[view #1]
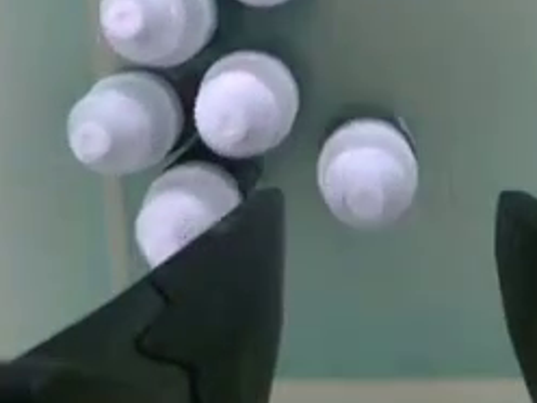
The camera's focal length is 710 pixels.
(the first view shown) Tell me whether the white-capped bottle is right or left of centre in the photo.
Left.

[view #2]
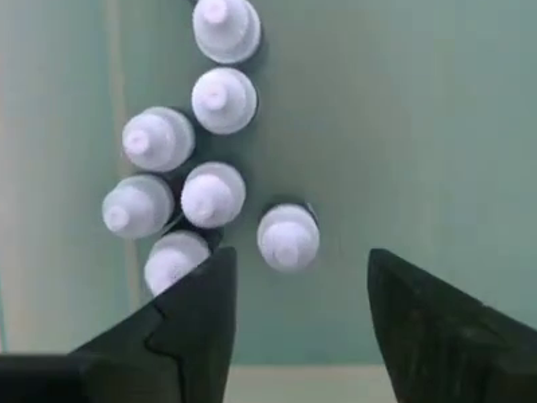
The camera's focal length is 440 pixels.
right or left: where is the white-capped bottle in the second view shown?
Left.

